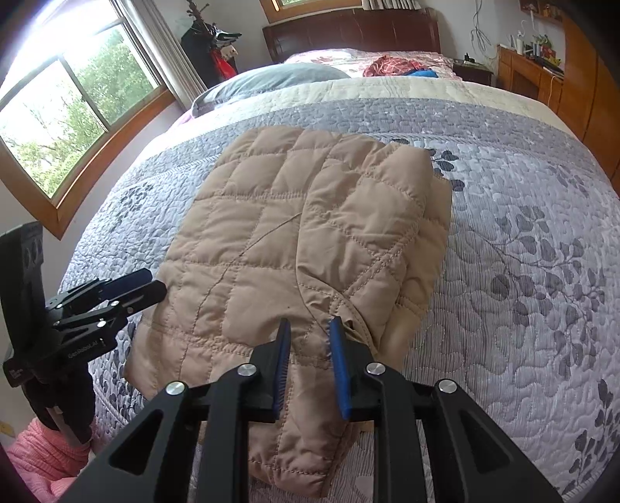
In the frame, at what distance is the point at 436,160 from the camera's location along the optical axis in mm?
256

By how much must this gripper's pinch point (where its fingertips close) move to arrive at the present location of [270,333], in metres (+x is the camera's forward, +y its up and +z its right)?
(0.001, -0.003, -0.024)

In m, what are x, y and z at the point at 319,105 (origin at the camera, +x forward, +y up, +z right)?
(0.411, 0.328, 0.020)

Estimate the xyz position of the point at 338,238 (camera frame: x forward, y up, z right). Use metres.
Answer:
(0.143, 0.016, 0.017)

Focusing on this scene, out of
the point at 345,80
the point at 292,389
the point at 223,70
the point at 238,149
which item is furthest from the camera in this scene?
the point at 223,70

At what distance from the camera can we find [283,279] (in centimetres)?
14.4

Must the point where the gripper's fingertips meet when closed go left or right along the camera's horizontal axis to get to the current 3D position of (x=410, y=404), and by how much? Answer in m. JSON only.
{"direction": "right", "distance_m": 0.028}

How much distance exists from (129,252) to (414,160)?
464 millimetres

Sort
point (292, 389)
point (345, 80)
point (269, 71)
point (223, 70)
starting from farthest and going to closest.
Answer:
1. point (223, 70)
2. point (269, 71)
3. point (345, 80)
4. point (292, 389)

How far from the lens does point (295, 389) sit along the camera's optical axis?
0.366 ft

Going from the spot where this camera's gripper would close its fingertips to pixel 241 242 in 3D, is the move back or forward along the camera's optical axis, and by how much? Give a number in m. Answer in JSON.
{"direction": "forward", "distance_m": 0.036}

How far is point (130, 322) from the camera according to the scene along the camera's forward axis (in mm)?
266

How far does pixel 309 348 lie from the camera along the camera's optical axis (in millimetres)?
120

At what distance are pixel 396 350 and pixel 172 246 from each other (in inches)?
7.99

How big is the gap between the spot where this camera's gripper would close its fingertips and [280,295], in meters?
0.028

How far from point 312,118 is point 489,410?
1.610 feet

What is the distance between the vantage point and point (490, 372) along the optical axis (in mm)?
136

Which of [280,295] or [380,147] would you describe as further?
[380,147]

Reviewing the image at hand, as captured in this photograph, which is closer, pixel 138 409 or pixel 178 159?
pixel 138 409

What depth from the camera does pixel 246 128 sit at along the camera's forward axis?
0.455 metres

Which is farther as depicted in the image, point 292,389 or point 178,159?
point 178,159

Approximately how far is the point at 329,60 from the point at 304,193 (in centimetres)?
222.6

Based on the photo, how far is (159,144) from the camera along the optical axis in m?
0.657

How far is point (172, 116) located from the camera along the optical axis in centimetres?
144.4

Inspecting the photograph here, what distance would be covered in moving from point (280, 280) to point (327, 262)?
0.100ft

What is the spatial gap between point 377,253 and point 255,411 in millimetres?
105

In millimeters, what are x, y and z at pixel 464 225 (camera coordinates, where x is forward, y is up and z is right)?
(204, 40, 157)
